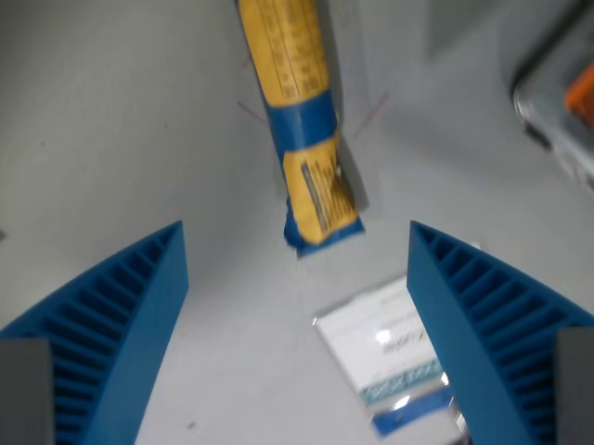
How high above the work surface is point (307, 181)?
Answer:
Approx. 3.1 cm
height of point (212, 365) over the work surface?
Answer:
Approx. 0.0 cm
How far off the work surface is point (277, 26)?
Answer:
Approx. 3.2 cm
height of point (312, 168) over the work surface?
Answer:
Approx. 3.2 cm
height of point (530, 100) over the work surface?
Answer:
Approx. 1.9 cm
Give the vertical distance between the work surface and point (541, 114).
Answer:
Approx. 2.0 cm
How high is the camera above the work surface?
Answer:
Approx. 28.2 cm
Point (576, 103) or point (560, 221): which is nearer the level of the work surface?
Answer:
Point (560, 221)
